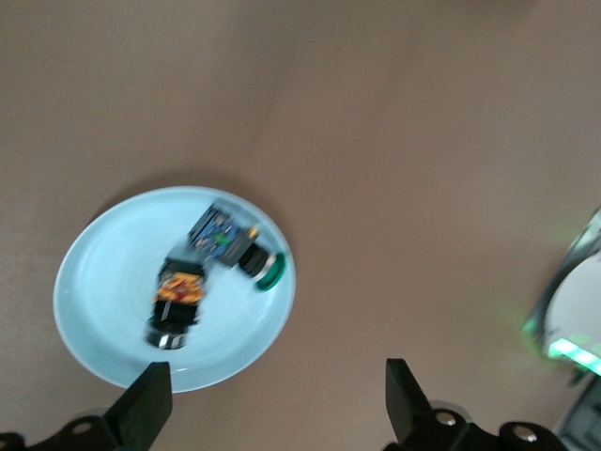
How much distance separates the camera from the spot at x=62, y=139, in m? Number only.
0.250

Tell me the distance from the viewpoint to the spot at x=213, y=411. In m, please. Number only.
0.367

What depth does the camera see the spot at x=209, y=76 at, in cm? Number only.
27.1

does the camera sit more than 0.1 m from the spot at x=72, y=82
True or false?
true

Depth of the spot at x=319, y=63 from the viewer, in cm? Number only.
29.6

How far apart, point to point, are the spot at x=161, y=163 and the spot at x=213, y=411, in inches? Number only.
9.9

